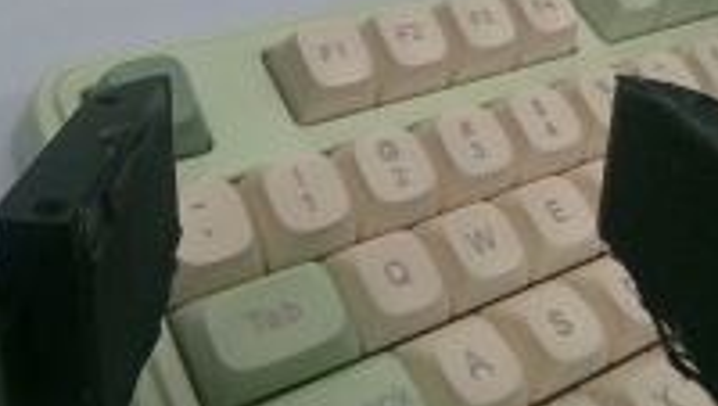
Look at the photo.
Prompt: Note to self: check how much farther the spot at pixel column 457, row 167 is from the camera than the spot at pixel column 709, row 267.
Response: 6.5 centimetres

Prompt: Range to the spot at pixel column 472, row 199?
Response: 15.4 centimetres

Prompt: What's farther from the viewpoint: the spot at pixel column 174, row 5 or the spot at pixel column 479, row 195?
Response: the spot at pixel column 174, row 5

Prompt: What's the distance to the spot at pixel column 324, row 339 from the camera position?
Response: 12.6 centimetres

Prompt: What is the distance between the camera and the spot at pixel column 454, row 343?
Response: 13.3 centimetres

